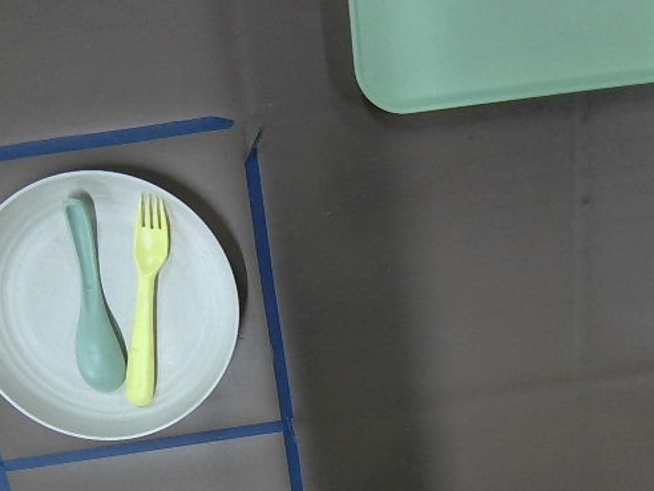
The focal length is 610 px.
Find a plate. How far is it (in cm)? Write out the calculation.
Position in the image: (21, 272)
Endpoints: (0, 205), (198, 404)
Apparent size = √((198 - 0)² + (404 - 205)²) = 281 px
True size ≈ 20.1 cm
Depth = focal length · true size / apparent size = 610 · 20.1 / 281 = 43.6 cm
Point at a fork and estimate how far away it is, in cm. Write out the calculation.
Position in the image: (150, 229)
Endpoints: (141, 405), (154, 195)
Apparent size = √((154 - 141)² + (405 - 195)²) = 210 px
True size ≈ 15.9 cm
Depth = focal length · true size / apparent size = 610 · 15.9 / 210 = 46.2 cm
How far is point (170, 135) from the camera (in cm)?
43.6
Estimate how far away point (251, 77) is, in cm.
42.8
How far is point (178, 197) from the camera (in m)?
0.448
